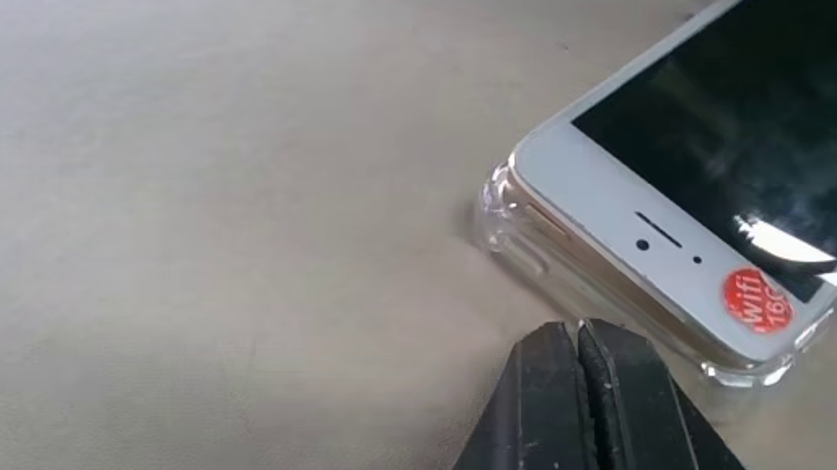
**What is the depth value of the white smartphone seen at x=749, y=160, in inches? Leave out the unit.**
5

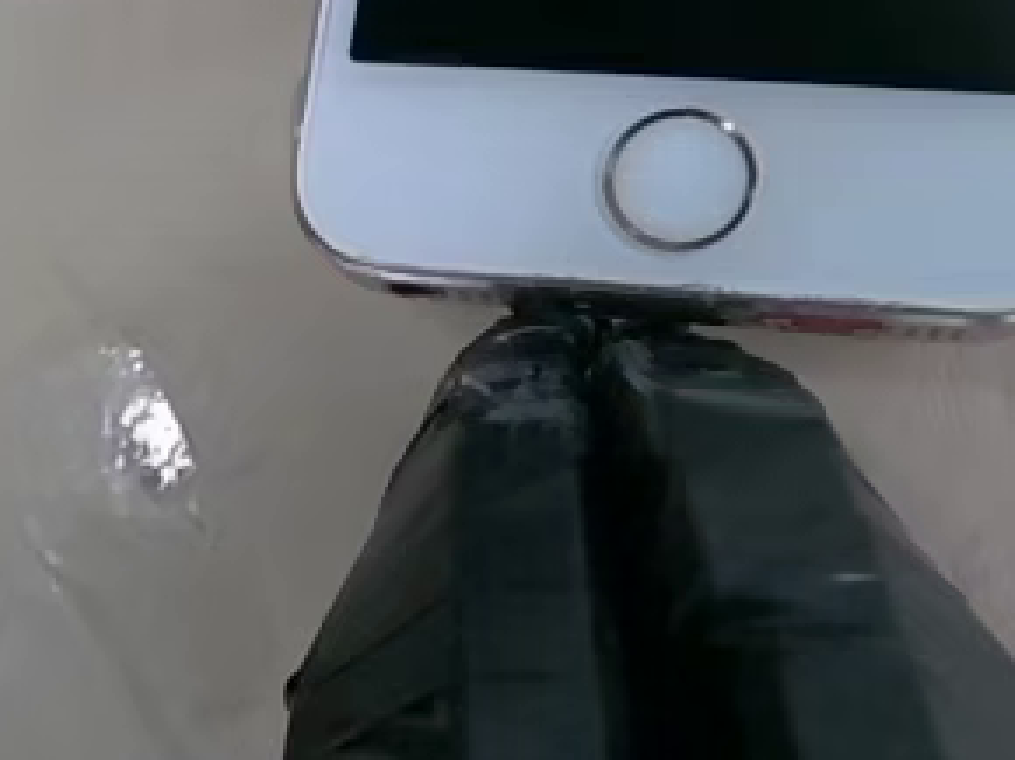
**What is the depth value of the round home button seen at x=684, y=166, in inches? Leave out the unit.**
4

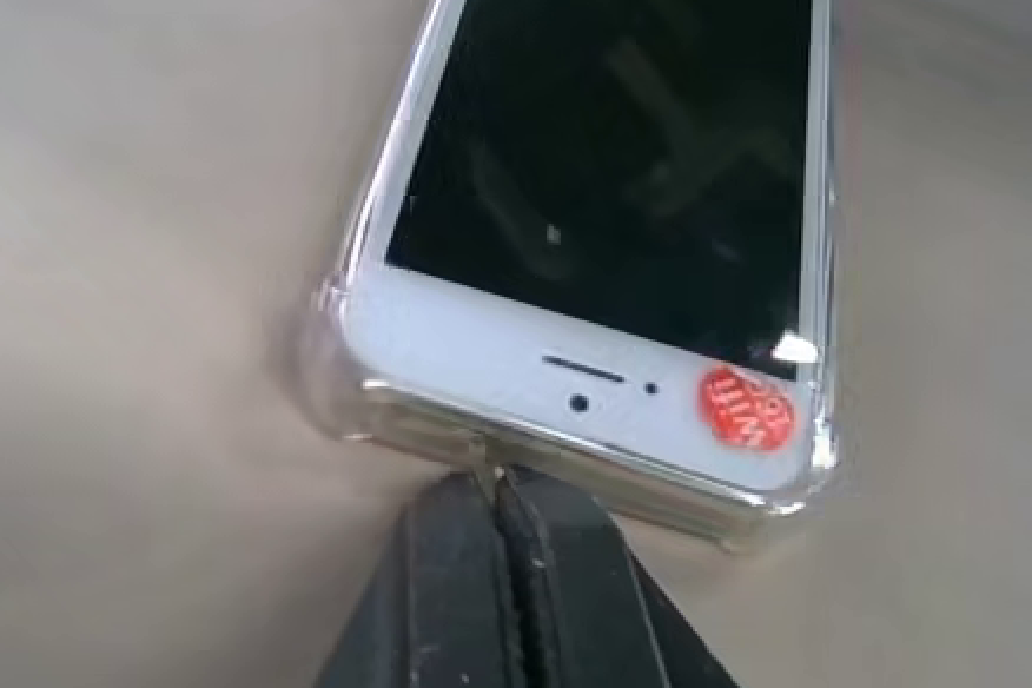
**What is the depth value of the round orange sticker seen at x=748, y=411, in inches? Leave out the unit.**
4

